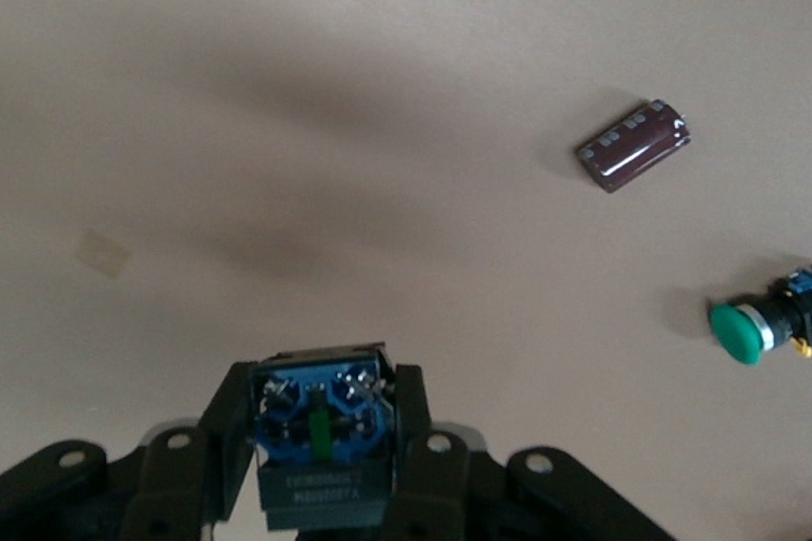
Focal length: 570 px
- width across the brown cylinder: 30 millimetres.
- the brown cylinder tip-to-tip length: 55 millimetres.
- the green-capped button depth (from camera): 338 millimetres.
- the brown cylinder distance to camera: 307 millimetres.
